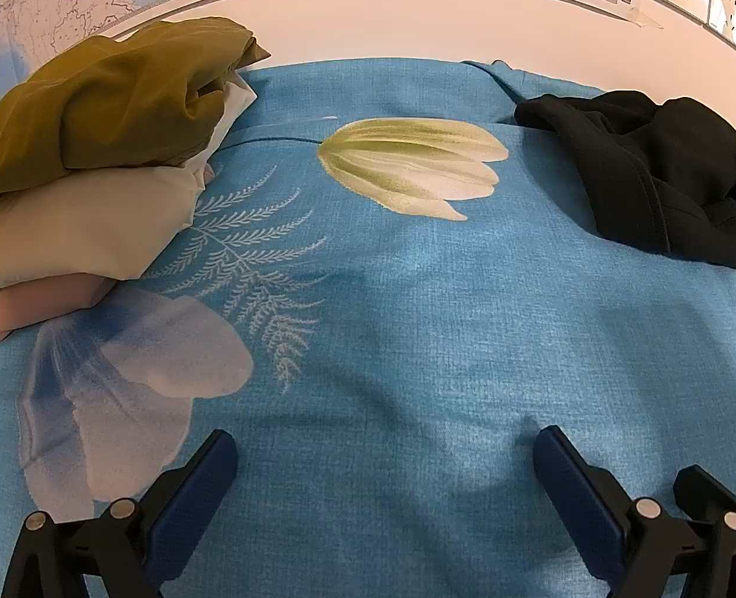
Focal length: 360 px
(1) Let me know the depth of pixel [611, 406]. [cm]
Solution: 10.7 cm or so.
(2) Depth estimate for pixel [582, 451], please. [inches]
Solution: About 3.8 in from the camera.
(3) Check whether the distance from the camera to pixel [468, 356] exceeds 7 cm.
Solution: Yes.
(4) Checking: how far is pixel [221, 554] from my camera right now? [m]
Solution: The depth is 0.082 m.
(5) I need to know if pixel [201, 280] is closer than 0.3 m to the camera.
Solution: Yes.
